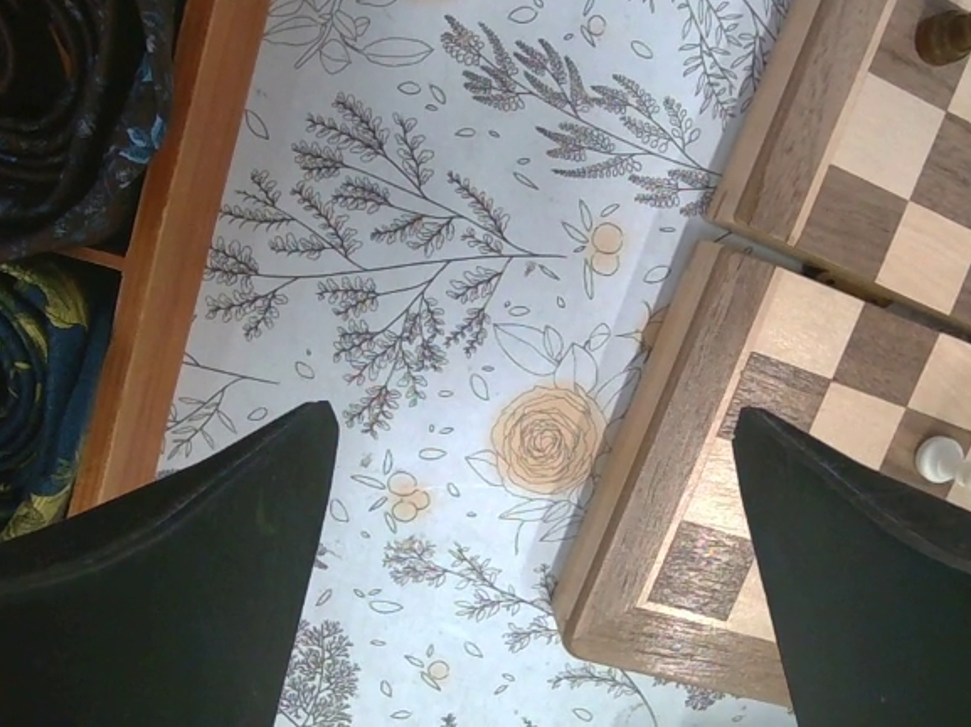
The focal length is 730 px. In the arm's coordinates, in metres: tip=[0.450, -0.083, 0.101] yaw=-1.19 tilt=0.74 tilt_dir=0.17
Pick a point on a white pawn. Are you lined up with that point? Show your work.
White pawn: at (944, 465)
Spot straight below the gripper: (487, 344)
Offset right in the image ≈ 0.150 m
Offset up in the image ≈ -0.041 m
Image right, in the arm's axes = (cos(yaw), sin(yaw)) = (cos(-1.19), sin(-1.19)) = (0.372, -0.928)
Image up, in the arm's axes = (-sin(yaw), cos(yaw)) = (0.928, 0.372)
Move = offset right * image right + offset up * image up = 0.150 * (0.372, -0.928) + (-0.041) * (0.928, 0.372) = (0.018, -0.154) m
New position = tip + move = (0.450, -0.083) + (0.018, -0.154) = (0.468, -0.237) m
Length of the move = sqrt(0.018^2 + (-0.154)^2) = 0.155 m
Lined up (within 0.02 m)? 0.155 >= 0.02, so no
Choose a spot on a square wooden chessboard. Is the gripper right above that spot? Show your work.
Square wooden chessboard: at (774, 344)
Spot straight below the gripper: (487, 344)
Offset right in the image ≈ 0.088 m
Offset up in the image ≈ 0.001 m
Image right, in the arm's axes = (cos(yaw), sin(yaw)) = (cos(-1.19), sin(-1.19)) = (0.372, -0.928)
Image up, in the arm's axes = (-sin(yaw), cos(yaw)) = (0.928, 0.372)
Move = offset right * image right + offset up * image up = 0.088 * (0.372, -0.928) + 0.001 * (0.928, 0.372) = (0.034, -0.081) m
New position = tip + move = (0.450, -0.083) + (0.034, -0.081) = (0.484, -0.164) m
Length of the move = sqrt(0.034^2 + (-0.081)^2) = 0.088 m
Lined up (within 0.02 m)? 0.088 >= 0.02, so no
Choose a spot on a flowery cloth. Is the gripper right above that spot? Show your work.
Flowery cloth: at (512, 63)
Spot straight below the gripper: (487, 344)
Offset right in the image ≈ 0.008 m
Offset up in the image ≈ 0.090 m
Image right, in the arm's axes = (cos(yaw), sin(yaw)) = (cos(-1.19), sin(-1.19)) = (0.372, -0.928)
Image up, in the arm's axes = (-sin(yaw), cos(yaw)) = (0.928, 0.372)
Move = offset right * image right + offset up * image up = 0.008 * (0.372, -0.928) + 0.090 * (0.928, 0.372) = (0.086, 0.026) m
New position = tip + move = (0.450, -0.083) + (0.086, 0.026) = (0.536, -0.057) m
Length of the move = sqrt(0.086^2 + 0.026^2) = 0.090 m
Lined up (within 0.02 m)? 0.090 >= 0.02, so no
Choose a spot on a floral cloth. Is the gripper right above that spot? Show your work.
Floral cloth: at (7, 15)
Spot straight below the gripper: (487, 344)
Offset right in the image ≈ -0.120 m
Offset up in the image ≈ 0.089 m
Image right, in the arm's axes = (cos(yaw), sin(yaw)) = (cos(-1.19), sin(-1.19)) = (0.372, -0.928)
Image up, in the arm's axes = (-sin(yaw), cos(yaw)) = (0.928, 0.372)
Move = offset right * image right + offset up * image up = -0.120 * (0.372, -0.928) + 0.089 * (0.928, 0.372) = (0.038, 0.144) m
New position = tip + move = (0.450, -0.083) + (0.038, 0.144) = (0.488, 0.061) m
Length of the move = sqrt(0.038^2 + 0.144^2) = 0.149 m
Lined up (within 0.02 m)? 0.149 >= 0.02, so no
